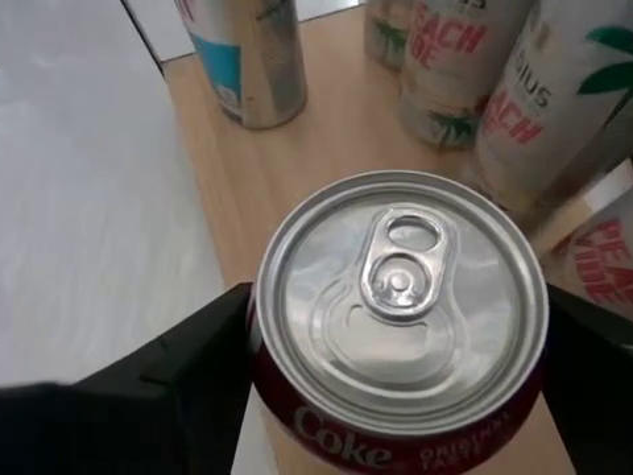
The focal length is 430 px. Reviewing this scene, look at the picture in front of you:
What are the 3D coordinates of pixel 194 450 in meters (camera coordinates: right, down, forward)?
(-0.020, 0.034, 0.070)

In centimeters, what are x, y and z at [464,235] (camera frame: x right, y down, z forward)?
(3.1, 0.0, 8.7)

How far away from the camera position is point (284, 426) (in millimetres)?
82

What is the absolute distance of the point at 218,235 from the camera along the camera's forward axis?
0.743ft

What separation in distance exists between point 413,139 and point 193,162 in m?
0.124

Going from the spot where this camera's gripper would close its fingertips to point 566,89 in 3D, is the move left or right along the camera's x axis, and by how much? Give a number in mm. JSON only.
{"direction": "right", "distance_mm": 55}

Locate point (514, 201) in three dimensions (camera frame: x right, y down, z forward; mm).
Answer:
(85, -15, 176)

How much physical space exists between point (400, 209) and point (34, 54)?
371mm

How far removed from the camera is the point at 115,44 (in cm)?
34.2

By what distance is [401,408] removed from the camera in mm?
72

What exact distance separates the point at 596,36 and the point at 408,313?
3.54 inches

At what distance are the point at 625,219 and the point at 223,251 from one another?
0.173 metres

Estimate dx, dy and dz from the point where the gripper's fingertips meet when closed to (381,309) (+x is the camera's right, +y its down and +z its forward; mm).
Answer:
(-6, -5, -29)

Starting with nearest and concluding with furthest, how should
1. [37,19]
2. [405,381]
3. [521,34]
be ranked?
[405,381]
[521,34]
[37,19]

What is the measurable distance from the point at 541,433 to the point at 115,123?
322 mm

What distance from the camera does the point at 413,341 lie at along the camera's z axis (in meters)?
0.077

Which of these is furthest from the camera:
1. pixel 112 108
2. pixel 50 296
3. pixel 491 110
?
pixel 112 108

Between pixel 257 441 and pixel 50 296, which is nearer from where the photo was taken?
pixel 257 441

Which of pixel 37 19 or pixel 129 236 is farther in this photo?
pixel 37 19

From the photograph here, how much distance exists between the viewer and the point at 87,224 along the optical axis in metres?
0.284

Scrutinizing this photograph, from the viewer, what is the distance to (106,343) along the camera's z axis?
25.4cm

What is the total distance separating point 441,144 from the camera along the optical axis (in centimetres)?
22.9

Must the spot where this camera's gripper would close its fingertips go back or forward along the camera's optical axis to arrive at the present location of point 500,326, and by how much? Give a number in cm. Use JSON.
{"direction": "back", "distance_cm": 3.1}

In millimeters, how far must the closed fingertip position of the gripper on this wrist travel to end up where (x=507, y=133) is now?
90

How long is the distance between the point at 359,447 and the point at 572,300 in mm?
54

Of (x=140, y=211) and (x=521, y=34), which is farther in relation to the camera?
(x=140, y=211)

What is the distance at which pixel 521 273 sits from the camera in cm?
8.1
